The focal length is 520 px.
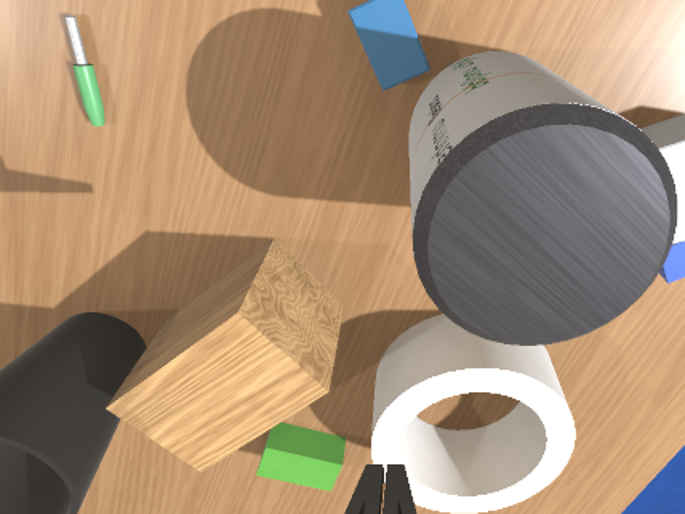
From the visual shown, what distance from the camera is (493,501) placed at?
27.6 centimetres

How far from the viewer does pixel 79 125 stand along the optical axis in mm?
252

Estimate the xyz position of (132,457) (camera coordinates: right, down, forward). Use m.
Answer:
(-0.127, 0.126, 0.351)

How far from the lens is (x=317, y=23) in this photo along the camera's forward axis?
8.62 inches

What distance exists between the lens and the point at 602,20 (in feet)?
0.665

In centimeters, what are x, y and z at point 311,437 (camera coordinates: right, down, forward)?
(-1.6, 11.0, 32.1)

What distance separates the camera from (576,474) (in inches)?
12.90

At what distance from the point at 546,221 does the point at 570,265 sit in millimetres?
16

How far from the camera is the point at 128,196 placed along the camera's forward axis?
0.870 ft

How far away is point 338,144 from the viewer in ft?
0.792

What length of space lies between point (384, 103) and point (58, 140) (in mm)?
144

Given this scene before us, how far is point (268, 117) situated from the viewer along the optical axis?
240 millimetres

